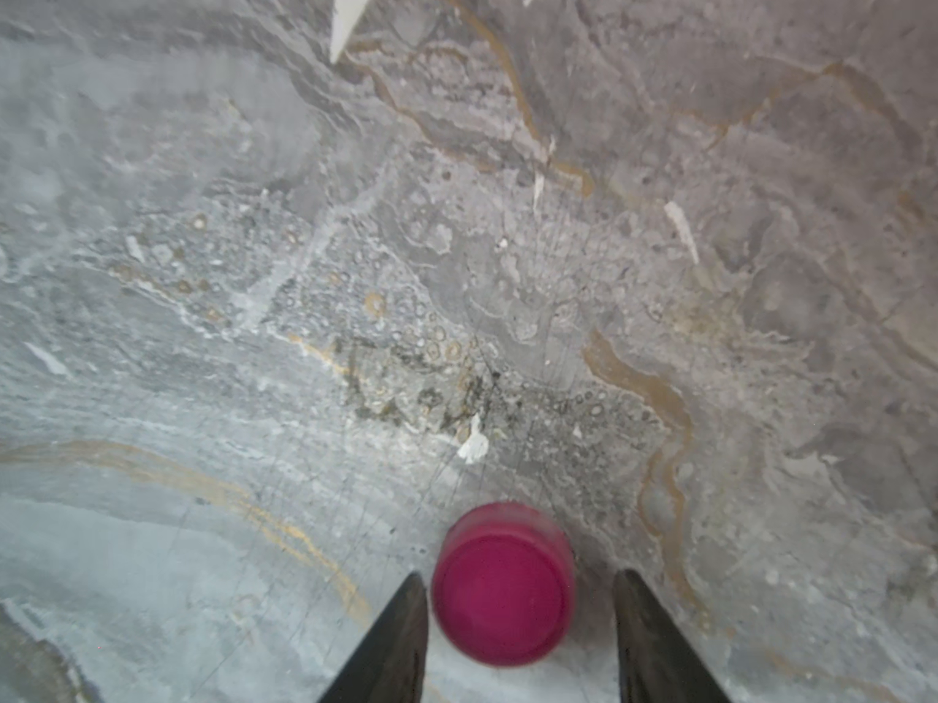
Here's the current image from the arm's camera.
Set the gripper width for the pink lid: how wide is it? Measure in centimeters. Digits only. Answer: 2.9
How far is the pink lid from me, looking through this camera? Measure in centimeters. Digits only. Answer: 8.3
